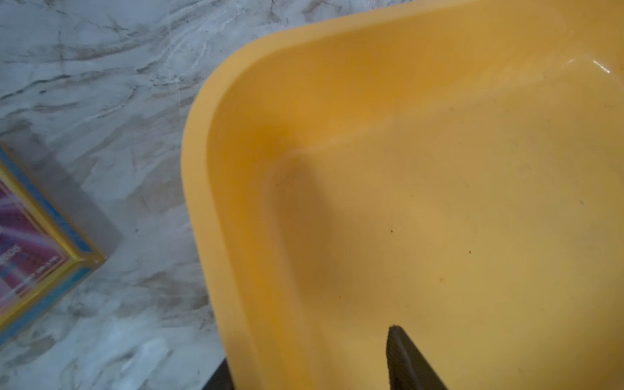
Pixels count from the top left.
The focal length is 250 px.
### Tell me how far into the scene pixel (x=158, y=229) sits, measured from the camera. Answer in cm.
14.3

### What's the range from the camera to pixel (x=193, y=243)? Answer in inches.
5.7

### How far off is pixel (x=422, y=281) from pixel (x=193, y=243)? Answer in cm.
13.4

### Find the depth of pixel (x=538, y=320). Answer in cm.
14.1

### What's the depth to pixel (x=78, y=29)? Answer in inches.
6.7

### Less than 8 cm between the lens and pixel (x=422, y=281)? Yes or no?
no

